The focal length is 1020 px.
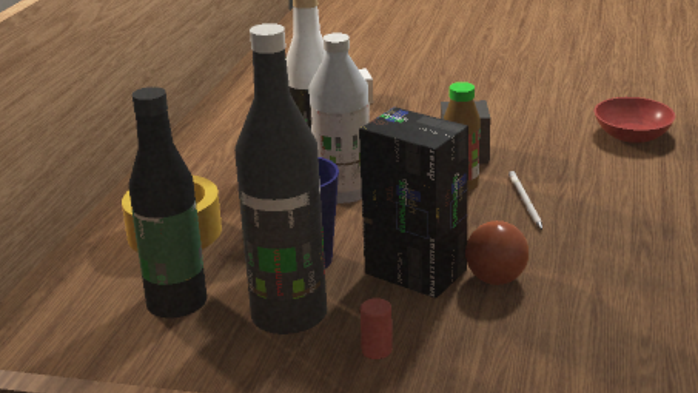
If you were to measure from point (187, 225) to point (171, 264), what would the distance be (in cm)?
4.1

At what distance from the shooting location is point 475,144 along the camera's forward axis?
4.028 feet

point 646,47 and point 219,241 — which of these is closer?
point 219,241

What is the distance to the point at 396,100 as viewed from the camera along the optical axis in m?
1.503

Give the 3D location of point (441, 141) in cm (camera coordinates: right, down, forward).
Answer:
(9.0, -5.4, 98.9)

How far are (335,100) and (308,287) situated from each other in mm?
264

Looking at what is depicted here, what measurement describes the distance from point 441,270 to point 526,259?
8.9cm

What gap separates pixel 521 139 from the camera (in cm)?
137.4

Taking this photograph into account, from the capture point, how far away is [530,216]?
3.895 feet

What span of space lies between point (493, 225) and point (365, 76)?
49.7cm

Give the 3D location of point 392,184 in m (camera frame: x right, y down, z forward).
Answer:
(0.043, -0.012, 1.027)

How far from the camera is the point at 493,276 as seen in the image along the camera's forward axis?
3.423ft

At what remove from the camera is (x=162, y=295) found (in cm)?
104.3

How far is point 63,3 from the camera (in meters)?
1.448

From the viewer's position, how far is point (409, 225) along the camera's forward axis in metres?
1.037

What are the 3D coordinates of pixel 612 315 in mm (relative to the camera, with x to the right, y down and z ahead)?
(265, 121, 1015)

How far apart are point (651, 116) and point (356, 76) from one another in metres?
0.461

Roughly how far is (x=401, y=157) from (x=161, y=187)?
0.228 meters

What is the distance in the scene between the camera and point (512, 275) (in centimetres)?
104.4
